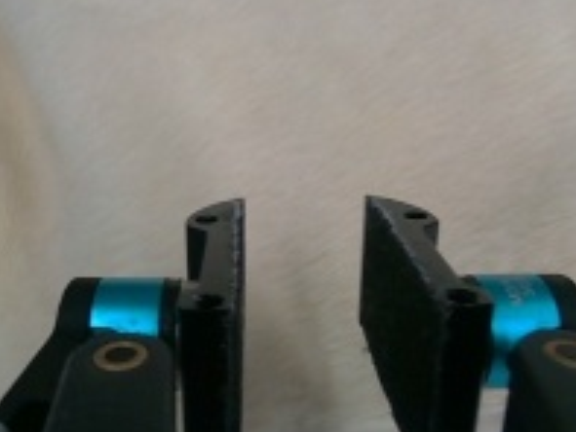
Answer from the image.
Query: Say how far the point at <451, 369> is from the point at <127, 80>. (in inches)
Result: 5.7
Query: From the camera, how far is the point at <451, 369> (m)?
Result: 0.079
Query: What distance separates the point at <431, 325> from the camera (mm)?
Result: 81
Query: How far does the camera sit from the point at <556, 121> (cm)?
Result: 18.0
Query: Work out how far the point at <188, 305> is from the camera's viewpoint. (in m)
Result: 0.077
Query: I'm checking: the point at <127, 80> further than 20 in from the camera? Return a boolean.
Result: false
